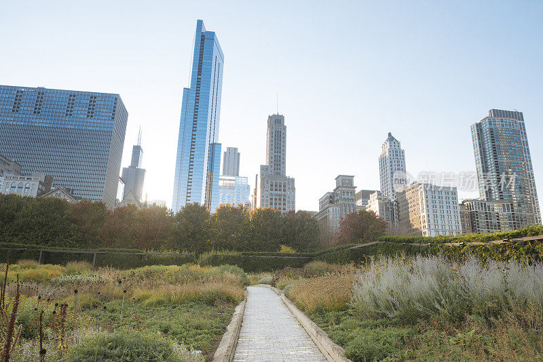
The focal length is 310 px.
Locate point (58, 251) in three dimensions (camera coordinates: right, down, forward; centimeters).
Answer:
(-1588, 528, 2316)

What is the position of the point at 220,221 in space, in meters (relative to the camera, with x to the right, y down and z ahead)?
(-5.15, 4.06, 31.30)

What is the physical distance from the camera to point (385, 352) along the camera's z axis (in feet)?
14.0

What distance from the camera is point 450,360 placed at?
141 inches

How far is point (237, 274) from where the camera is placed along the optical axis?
16953 millimetres

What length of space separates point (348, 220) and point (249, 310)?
32612 millimetres

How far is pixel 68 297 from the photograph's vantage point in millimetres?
7996

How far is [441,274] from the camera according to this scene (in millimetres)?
6277

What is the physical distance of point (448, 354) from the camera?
3.77 meters

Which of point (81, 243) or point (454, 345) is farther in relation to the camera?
point (81, 243)

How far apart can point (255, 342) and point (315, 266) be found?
13118mm

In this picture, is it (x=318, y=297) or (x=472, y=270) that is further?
(x=318, y=297)

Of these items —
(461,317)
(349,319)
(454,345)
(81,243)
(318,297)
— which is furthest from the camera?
(81,243)

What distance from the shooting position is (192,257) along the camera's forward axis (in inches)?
931

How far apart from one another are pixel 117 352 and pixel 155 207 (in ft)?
99.3

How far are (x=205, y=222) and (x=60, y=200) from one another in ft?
42.3

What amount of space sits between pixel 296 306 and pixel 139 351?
6463 millimetres

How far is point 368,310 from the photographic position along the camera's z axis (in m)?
6.45

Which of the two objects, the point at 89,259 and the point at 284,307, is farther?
the point at 89,259

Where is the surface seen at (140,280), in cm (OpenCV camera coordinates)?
(-498, 382, 1188)

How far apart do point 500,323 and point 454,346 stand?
1.27 metres

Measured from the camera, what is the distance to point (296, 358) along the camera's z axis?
4.88 meters

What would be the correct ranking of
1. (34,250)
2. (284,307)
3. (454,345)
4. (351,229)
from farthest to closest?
1. (351,229)
2. (34,250)
3. (284,307)
4. (454,345)
